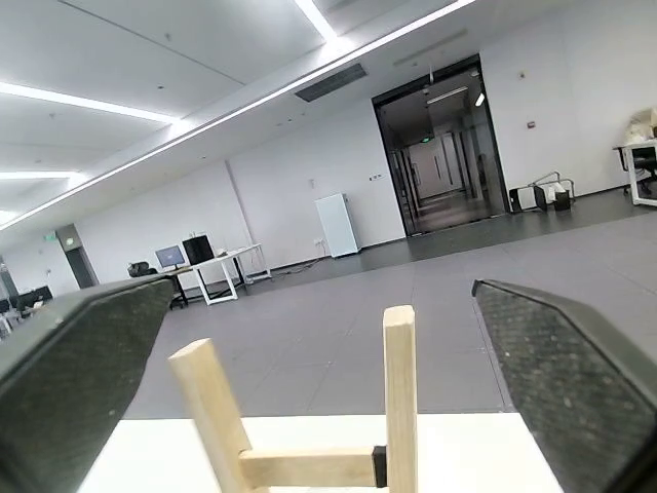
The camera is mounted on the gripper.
Need depth of the spot at pixel (159, 295) from the camera. Use cm. Round it. Just the number.
9

Say which is nearer to the lens: the spot at pixel (302, 452) or the spot at pixel (406, 475).
spot at pixel (406, 475)

Please tell me the depth of the spot at pixel (628, 392) as seen from the camera. Use cm. Round it. Just the number.
5

Depth to the spot at pixel (192, 463), please. Use cm. Round it. Just the number.
45

